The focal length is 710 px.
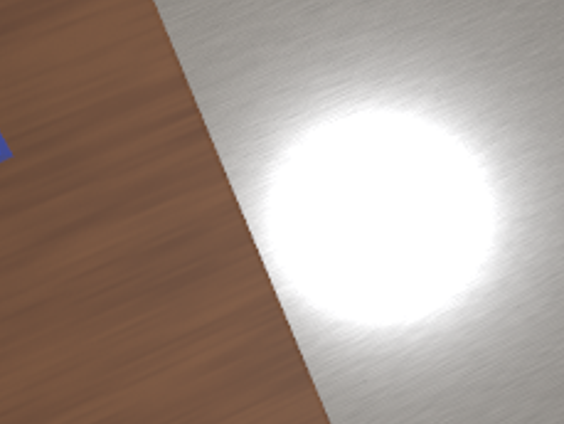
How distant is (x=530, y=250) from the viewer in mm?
1070

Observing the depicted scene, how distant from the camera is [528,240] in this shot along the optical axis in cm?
106.8

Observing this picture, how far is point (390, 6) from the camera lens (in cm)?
100.4

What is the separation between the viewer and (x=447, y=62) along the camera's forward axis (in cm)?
102.6

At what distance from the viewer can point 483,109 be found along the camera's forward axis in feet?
3.42
